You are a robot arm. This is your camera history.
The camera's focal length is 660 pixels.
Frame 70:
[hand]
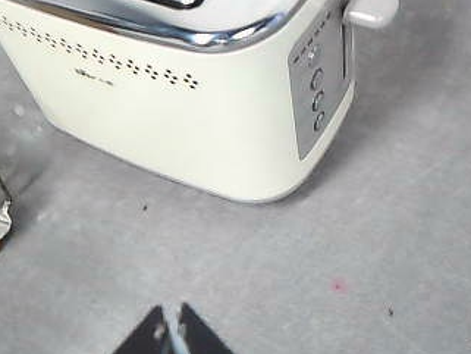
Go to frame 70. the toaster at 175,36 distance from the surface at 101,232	20 cm.
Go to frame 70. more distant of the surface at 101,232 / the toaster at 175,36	The surface at 101,232.
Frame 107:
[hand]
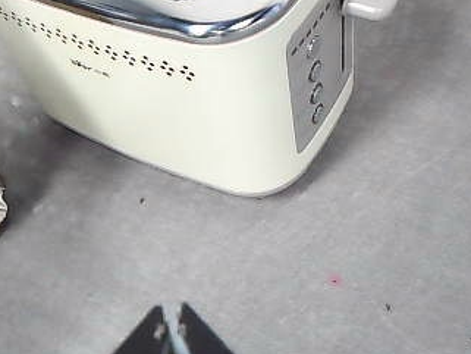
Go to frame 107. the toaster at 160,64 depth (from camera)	38 cm.
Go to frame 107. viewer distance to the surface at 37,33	42 cm.
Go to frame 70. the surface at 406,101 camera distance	53 cm.
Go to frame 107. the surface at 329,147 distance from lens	50 cm.
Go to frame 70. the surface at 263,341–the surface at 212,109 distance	16 cm.
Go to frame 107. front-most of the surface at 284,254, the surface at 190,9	The surface at 190,9.
